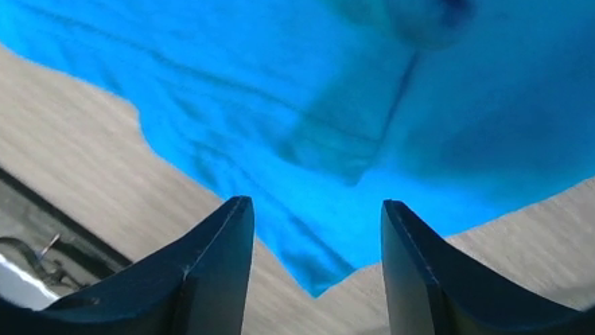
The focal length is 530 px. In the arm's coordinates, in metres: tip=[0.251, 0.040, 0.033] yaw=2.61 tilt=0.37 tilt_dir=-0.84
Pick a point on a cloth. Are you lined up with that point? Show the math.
Cloth: at (454, 19)
Going straight down, the gripper lands at: (337, 162)
Error right in the picture ≈ 0.026 m
Error up in the picture ≈ 0.055 m
Picture right, in the arm's axes = (cos(yaw), sin(yaw)) = (cos(2.61), sin(2.61)) = (-0.862, 0.507)
Picture up, in the arm's axes = (-sin(yaw), cos(yaw)) = (-0.507, -0.862)
Move = error right · picture right + error up · picture up = 0.026 · (-0.862, 0.507) + 0.055 · (-0.507, -0.862) = (-0.050, -0.034) m
New position = tip + move = (0.251, 0.040) + (-0.050, -0.034) = (0.201, 0.006) m
Distance to move = √((-0.050)² + (-0.034)²) = 0.060 m
Lined up (within 0.02 m)? 0.060 ≥ 0.02, so no
